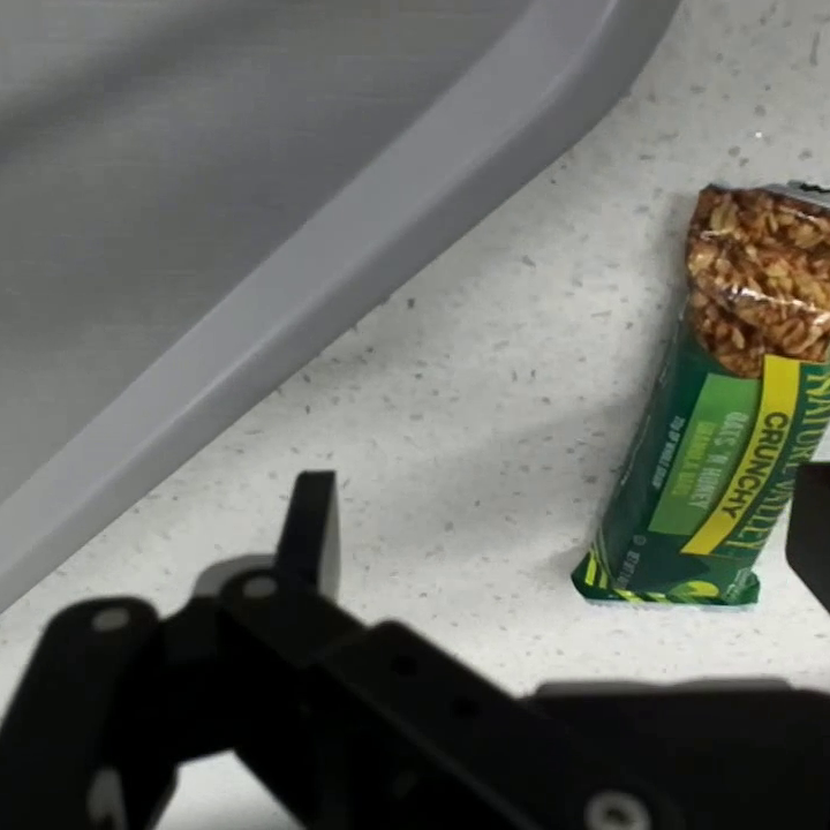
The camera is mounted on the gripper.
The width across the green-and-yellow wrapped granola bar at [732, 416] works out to 4.0 cm.
